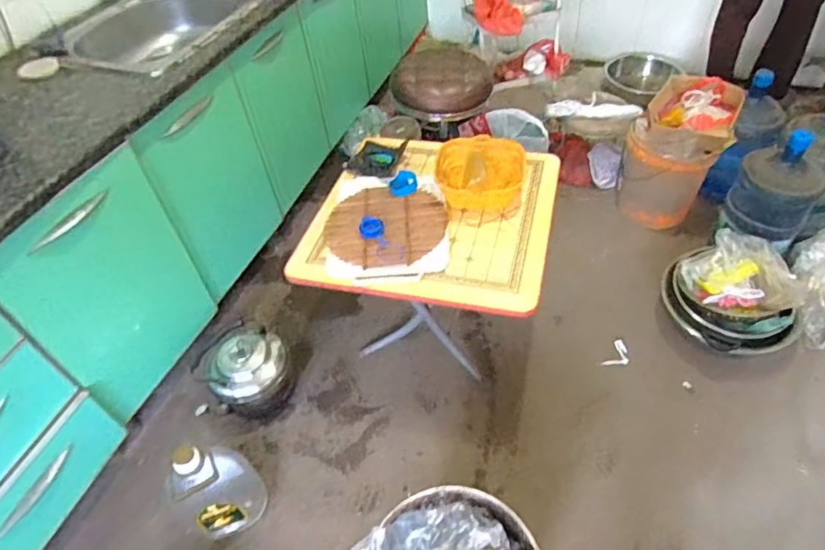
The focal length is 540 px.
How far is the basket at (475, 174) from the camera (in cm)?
141.3
